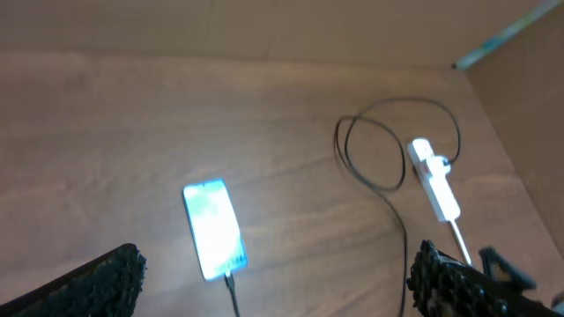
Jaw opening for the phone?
roughly 0.08 m
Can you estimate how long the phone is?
I'd guess 0.16 m.
